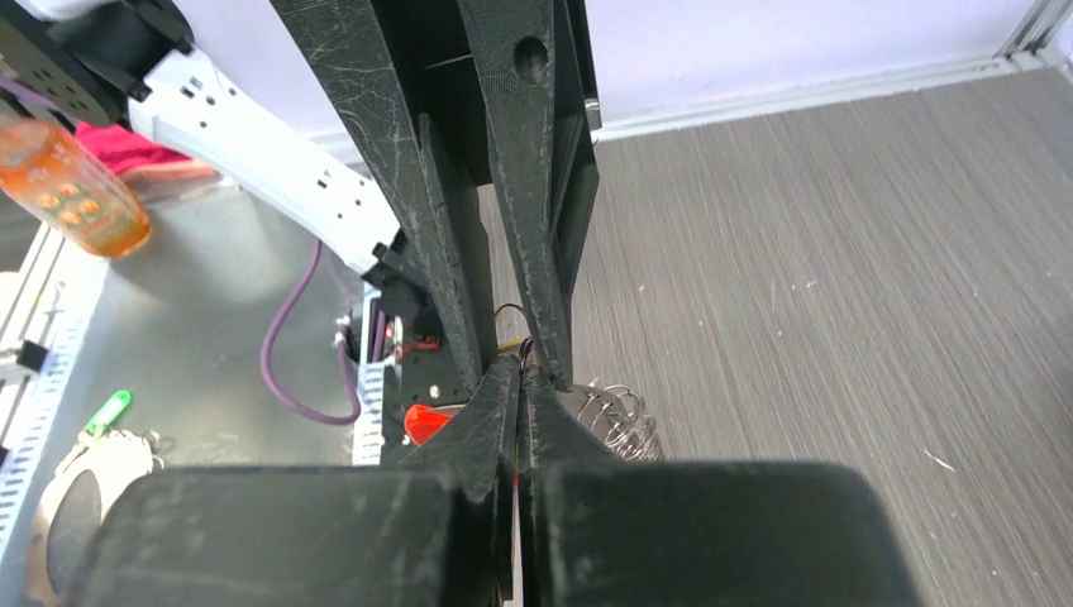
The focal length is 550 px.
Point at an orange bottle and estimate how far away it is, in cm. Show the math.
Location: (57, 180)
Endpoints: (41, 218), (93, 156)
Size in pixels = √((93 - 41)² + (218 - 156)²) = 81 px
Real size ≈ 8.6 cm
Distance = focal length × real size / size in pixels = 550 × 8.6 / 81 = 58.4 cm
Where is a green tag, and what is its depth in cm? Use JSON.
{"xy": [109, 411], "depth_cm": 56.3}
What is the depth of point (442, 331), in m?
0.54
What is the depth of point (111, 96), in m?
0.36
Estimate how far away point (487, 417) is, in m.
0.10
